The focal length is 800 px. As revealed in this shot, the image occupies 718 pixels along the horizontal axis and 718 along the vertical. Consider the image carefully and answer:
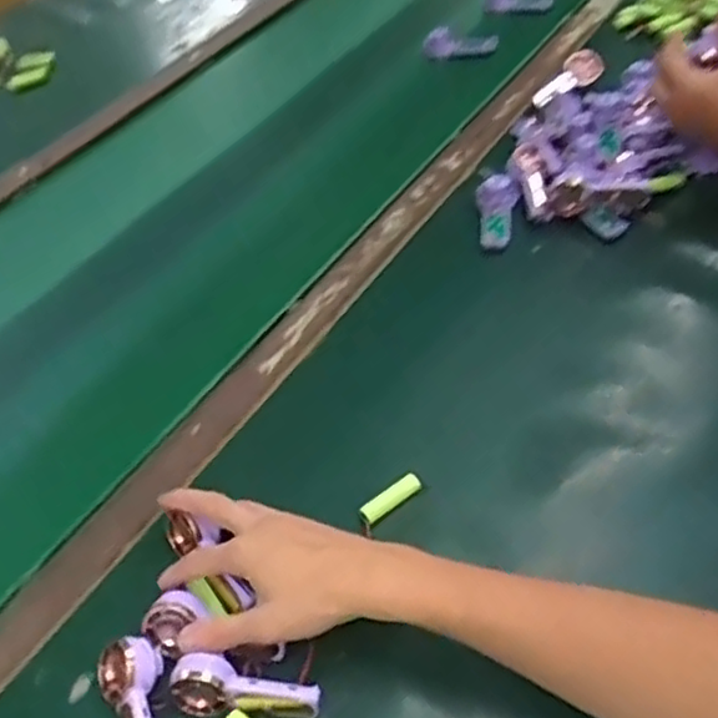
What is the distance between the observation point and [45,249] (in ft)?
3.184

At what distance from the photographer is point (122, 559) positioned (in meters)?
0.575

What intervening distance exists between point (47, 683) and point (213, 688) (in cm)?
12.6

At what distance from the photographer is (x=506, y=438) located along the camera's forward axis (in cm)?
68.5

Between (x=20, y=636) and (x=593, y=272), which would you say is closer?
(x=20, y=636)

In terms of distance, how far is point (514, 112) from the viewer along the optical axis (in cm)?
93.2

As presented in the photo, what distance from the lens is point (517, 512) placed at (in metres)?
0.685

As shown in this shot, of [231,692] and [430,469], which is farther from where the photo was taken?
[430,469]

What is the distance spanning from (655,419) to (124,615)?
428 millimetres

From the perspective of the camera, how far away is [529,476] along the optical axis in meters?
0.678

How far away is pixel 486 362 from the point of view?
2.249 ft

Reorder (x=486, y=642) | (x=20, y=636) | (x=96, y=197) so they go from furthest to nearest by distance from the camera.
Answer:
(x=96, y=197), (x=20, y=636), (x=486, y=642)

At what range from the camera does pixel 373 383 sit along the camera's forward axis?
0.731m

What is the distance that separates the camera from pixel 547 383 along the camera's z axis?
662 mm

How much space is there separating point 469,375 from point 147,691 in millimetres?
360

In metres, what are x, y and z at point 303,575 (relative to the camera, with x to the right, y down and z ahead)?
(-0.034, 0.133, 0.488)

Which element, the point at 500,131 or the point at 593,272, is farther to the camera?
the point at 500,131

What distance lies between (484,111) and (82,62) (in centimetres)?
60.2

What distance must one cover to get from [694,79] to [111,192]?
0.690 metres

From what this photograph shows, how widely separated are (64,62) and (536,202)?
751mm

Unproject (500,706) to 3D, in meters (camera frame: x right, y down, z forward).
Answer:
(0.091, 0.223, 0.503)

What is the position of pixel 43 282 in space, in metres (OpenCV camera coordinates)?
(-0.381, -0.092, 0.974)

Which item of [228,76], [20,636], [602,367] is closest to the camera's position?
[20,636]
